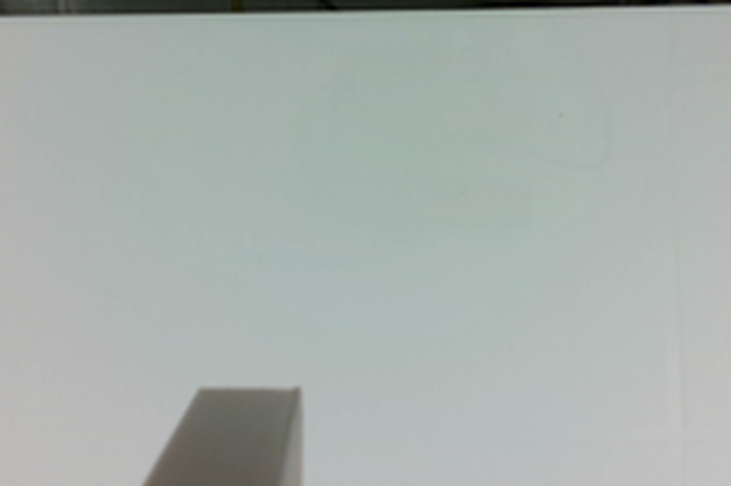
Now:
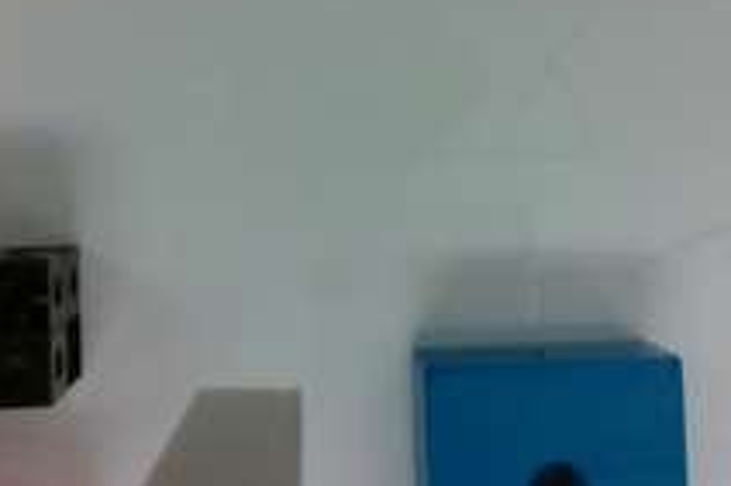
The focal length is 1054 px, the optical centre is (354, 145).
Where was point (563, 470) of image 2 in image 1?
out of view
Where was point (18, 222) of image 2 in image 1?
out of view
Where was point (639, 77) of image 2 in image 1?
out of view
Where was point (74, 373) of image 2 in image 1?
out of view
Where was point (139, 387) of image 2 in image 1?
out of view
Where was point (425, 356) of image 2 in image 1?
out of view
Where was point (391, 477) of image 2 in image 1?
out of view
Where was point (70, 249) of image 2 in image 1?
out of view
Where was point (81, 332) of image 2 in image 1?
out of view
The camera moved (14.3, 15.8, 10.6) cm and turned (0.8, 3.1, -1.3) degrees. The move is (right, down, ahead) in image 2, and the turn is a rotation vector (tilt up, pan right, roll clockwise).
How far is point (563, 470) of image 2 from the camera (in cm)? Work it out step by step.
In image 1: out of view, so can't triangulate
Estimated depth: about 30.1 cm
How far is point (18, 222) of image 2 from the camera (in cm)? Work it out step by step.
In image 1: out of view, so can't triangulate
Estimated depth: about 30.6 cm
